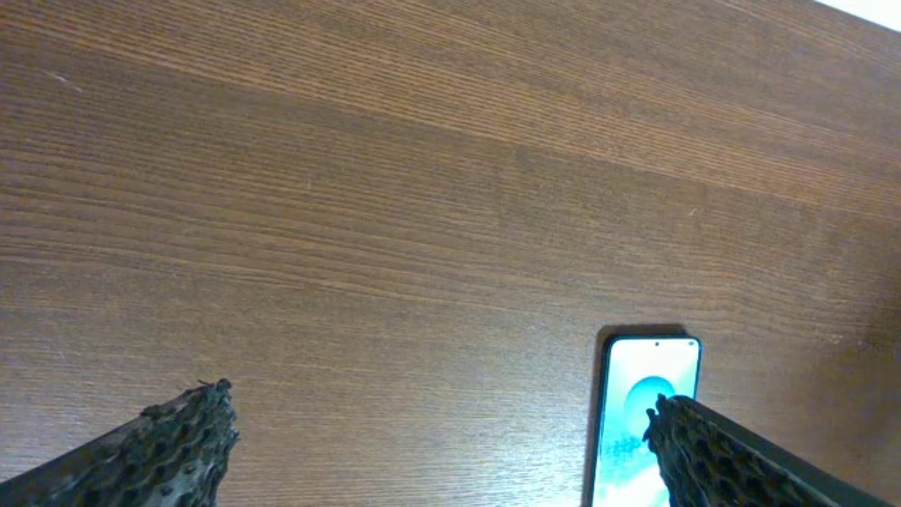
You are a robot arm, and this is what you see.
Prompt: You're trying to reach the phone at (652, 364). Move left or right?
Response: right

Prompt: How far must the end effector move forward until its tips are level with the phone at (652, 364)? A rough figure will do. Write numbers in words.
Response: one hundred eighty-one millimetres

